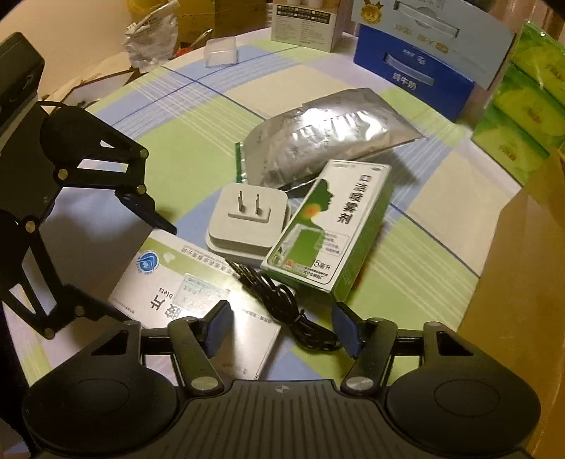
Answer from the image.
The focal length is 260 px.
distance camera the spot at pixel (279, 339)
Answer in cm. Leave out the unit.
18.3
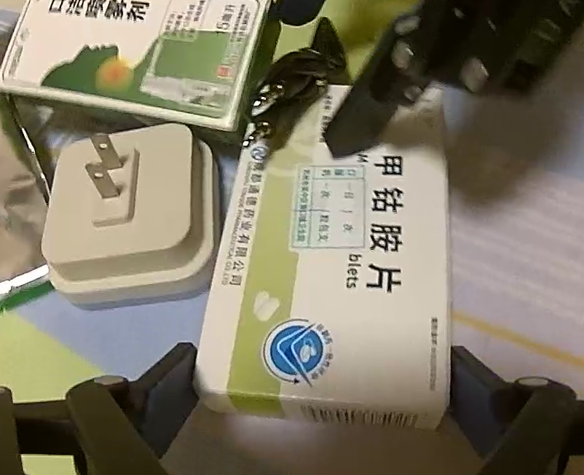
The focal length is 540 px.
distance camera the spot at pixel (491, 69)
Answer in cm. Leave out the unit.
11.9
